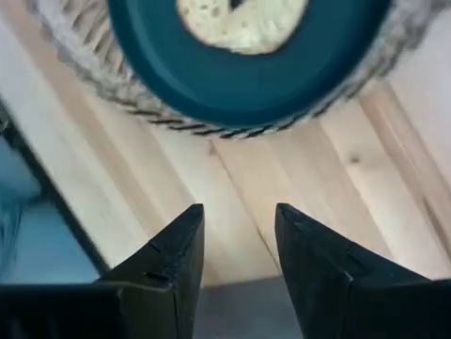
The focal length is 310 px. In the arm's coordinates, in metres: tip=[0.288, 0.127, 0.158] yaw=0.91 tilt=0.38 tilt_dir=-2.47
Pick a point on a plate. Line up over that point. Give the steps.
Plate: at (246, 65)
Going straight down, the gripper lands at: (301, 142)
Offset right in the picture ~ -0.046 m
Offset up in the picture ~ 0.061 m
Picture right, in the arm's axes = (cos(yaw), sin(yaw)) = (cos(0.91), sin(0.91)) = (0.614, 0.790)
Picture up, in the arm's axes = (-sin(yaw), cos(yaw)) = (-0.790, 0.614)
Move = offset right * picture right + offset up * picture up = -0.046 * (0.614, 0.790) + 0.061 * (-0.790, 0.614) = (-0.076, 0.001) m
Target = tip + move = (0.288, 0.127) + (-0.076, 0.001) = (0.212, 0.128) m
Length of the move = sqrt((-0.076)**2 + 0.001**2) = 0.076 m
Lined up before moving (within 0.02 m)? 0.076 >= 0.02, so no
